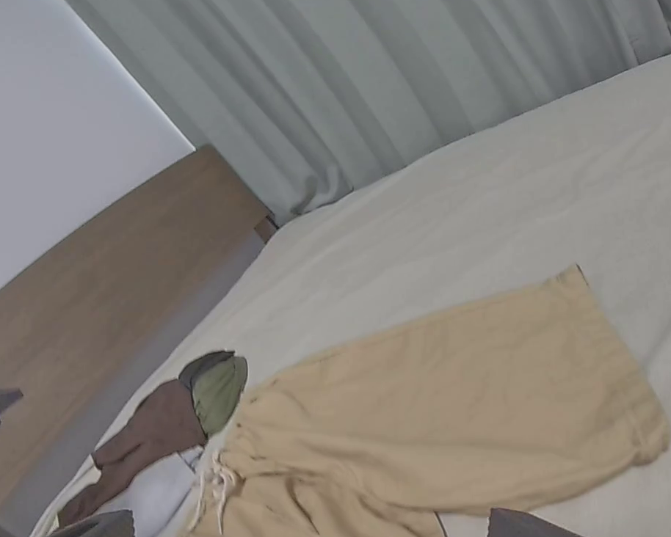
Q: For this image, is the spot at pixel (629, 204) less than 0.2 m away from the camera?
A: No
Q: I'm trying to figure out how much farther back the spot at pixel (245, 56) is than the spot at pixel (544, 202). Any idea? A rough figure will do.
A: 0.72 m
Q: The spot at pixel (396, 455): less than 0.1 m from camera?
A: No
Q: Compare the depth of the spot at pixel (379, 232) and the spot at pixel (162, 66); which is closer to the camera?
A: The spot at pixel (379, 232)
Q: Is the spot at pixel (290, 304) more distant from the camera than 0.45 m?
A: Yes
